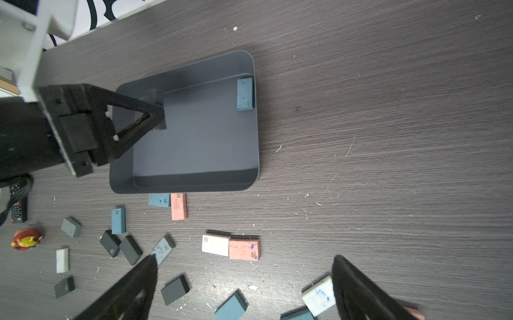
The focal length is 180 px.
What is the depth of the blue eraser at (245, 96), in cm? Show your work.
True size ≈ 4.8 cm
Edge pixels: (245, 78), (245, 110)
Apparent size = 110 - 78 = 32 px
Distance = focal length · true size / apparent size = 180 · 4.8 / 32 = 27.0 cm
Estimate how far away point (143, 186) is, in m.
0.34
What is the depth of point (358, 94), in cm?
23.8
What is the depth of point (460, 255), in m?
0.19
